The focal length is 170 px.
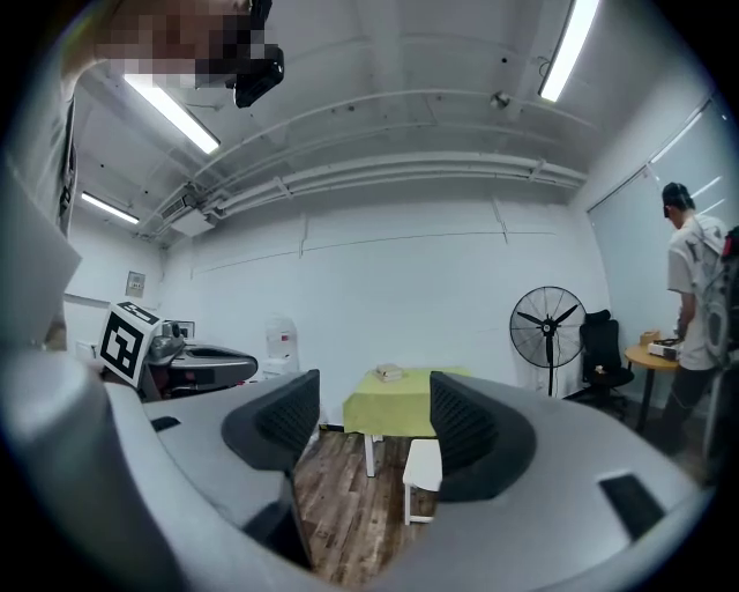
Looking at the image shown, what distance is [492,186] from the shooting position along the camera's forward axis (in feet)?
6.348

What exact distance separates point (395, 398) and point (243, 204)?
2963 mm

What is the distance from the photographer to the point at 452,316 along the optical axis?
1.769 metres

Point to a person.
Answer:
(695,302)

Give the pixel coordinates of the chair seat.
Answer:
(424, 464)

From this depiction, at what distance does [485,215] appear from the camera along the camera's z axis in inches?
74.33

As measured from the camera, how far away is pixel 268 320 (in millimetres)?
1834

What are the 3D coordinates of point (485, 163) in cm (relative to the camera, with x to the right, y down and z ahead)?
(128.5, -143.4, 149.6)

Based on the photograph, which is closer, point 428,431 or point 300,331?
point 428,431

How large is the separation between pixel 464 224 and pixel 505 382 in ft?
6.207

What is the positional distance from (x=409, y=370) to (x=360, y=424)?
2.477ft

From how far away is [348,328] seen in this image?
1.938m

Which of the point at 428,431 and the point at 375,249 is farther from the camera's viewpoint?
the point at 375,249

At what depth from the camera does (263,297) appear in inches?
87.11

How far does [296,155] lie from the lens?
1.827 m

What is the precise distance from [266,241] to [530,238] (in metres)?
3.703

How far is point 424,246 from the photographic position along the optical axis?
1949 mm

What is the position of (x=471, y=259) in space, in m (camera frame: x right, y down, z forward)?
(1.151, -0.362, 1.828)
